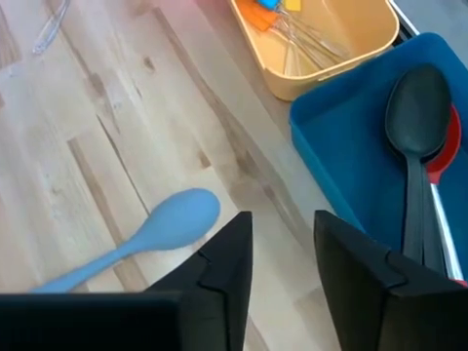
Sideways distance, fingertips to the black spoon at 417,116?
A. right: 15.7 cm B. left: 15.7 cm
A
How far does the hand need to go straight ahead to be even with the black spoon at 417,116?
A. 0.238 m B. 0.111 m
A
